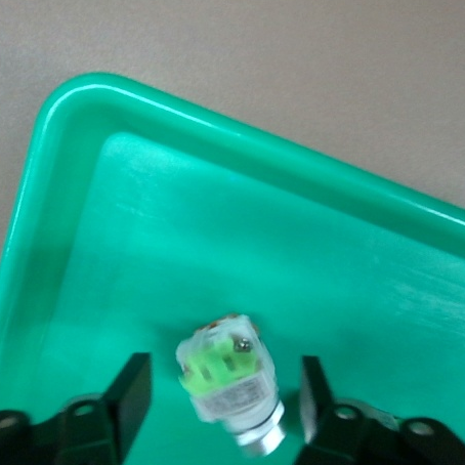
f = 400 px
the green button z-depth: 17.8 cm
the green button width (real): 4.0 cm
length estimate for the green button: 6.5 cm
